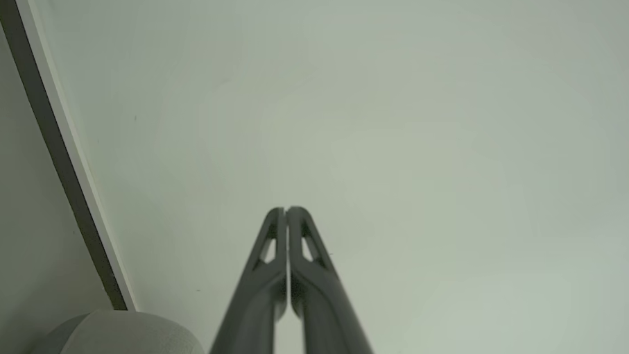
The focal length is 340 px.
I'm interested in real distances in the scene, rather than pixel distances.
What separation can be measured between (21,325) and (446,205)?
0.888 meters

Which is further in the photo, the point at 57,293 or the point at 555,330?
the point at 555,330

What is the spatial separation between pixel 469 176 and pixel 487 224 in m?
0.143

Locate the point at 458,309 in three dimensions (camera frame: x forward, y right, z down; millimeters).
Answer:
(937, 385, 359)

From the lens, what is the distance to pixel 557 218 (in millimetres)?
792

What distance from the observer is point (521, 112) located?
665 mm

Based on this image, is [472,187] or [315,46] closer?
[315,46]

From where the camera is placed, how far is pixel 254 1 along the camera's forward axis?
54.3 cm

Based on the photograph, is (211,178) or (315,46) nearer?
(315,46)

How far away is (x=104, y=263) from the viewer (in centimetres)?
80.3

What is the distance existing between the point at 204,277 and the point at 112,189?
1.044 ft

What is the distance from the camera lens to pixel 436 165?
2.340 ft

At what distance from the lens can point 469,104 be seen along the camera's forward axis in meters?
0.652

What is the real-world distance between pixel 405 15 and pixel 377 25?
0.148 ft

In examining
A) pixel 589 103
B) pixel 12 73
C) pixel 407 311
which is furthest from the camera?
pixel 407 311

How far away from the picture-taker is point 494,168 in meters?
0.722

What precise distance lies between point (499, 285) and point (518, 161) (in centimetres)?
36.0

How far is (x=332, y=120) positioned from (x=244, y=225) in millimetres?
312

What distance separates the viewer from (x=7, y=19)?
1.697ft

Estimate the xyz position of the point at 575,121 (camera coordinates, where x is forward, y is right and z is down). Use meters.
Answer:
(0.676, 0.488, -0.104)

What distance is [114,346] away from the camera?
1.834ft

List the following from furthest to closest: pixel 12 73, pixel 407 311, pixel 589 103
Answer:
pixel 407 311
pixel 589 103
pixel 12 73

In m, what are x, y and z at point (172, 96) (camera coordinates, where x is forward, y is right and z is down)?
(0.609, -0.263, -0.151)
